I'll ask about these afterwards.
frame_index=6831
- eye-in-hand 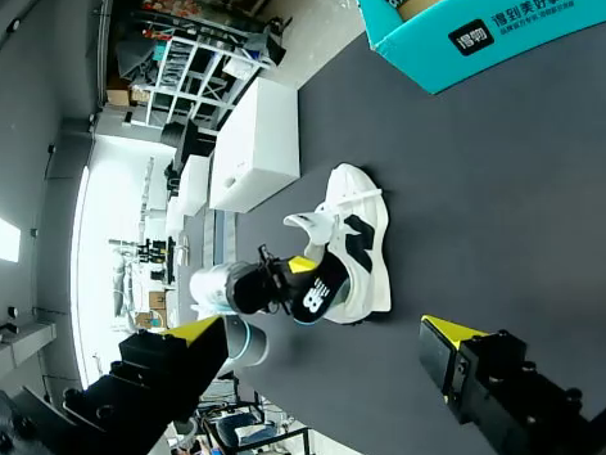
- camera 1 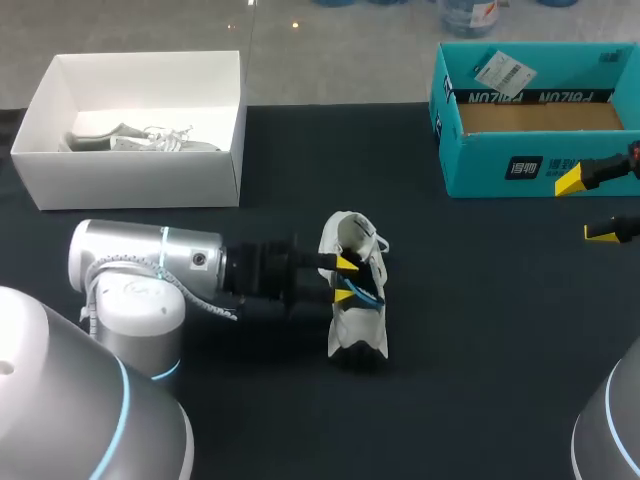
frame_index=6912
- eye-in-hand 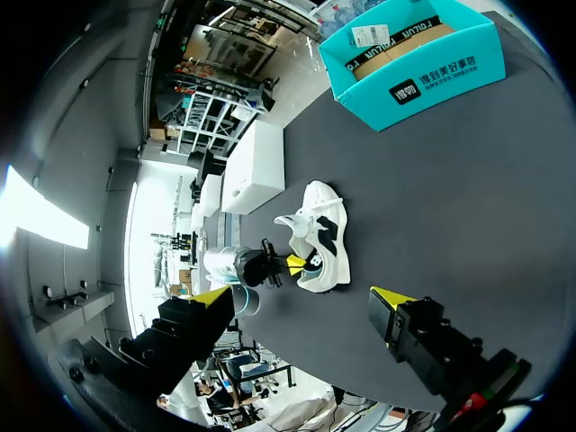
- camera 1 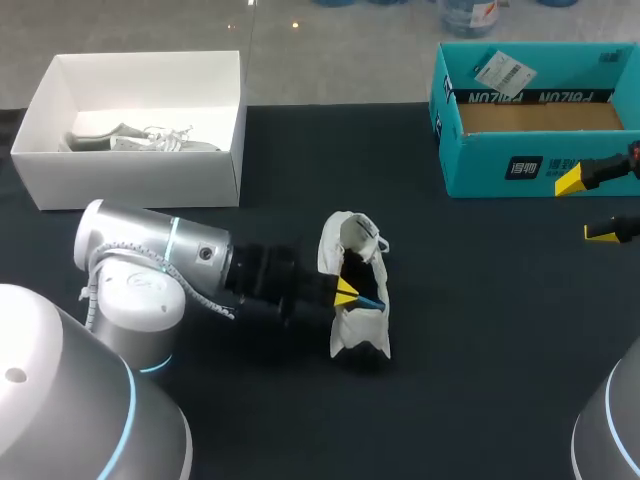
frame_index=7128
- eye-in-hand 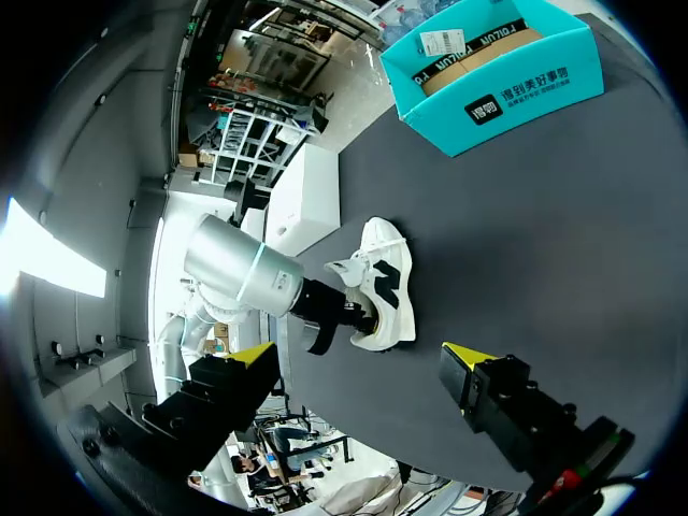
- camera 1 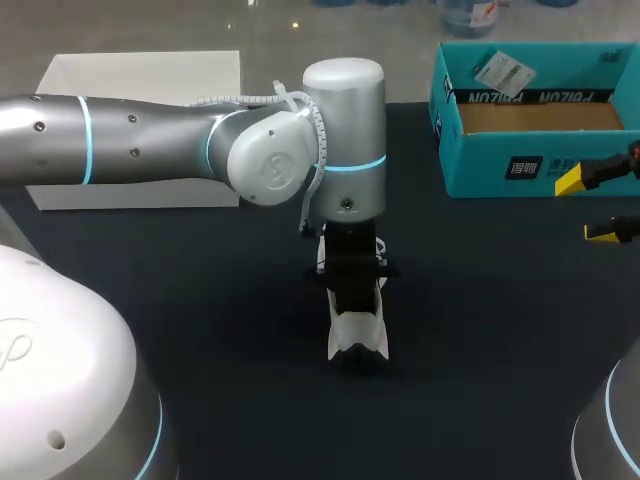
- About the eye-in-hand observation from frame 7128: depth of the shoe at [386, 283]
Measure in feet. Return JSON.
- {"result_ft": 1.4}
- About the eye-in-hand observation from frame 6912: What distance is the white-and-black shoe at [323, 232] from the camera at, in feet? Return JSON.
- {"result_ft": 1.4}
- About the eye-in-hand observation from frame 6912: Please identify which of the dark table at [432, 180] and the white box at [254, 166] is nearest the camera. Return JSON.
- {"result": "dark table"}
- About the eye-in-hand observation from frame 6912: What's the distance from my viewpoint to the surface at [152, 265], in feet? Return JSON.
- {"result_ft": 4.2}
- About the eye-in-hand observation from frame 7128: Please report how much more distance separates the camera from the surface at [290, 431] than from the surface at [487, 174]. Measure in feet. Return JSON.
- {"result_ft": 6.0}
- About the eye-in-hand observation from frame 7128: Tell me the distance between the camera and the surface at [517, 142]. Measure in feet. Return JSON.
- {"result_ft": 0.9}
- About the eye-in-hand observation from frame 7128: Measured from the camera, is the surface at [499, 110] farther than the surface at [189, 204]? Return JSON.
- {"result": false}
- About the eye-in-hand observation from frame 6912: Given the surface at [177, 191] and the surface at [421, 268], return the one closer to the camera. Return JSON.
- {"result": "surface at [421, 268]"}
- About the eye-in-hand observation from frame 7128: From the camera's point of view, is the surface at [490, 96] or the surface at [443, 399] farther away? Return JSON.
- {"result": "surface at [443, 399]"}
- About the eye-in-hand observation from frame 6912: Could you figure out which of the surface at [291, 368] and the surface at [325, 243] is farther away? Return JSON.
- {"result": "surface at [291, 368]"}
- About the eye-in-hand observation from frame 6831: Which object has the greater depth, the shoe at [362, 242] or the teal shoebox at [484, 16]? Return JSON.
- {"result": "shoe"}
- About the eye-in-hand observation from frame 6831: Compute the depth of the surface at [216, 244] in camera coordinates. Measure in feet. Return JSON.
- {"result_ft": 4.5}
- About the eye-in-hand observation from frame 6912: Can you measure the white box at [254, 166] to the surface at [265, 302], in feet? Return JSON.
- {"result_ft": 1.8}
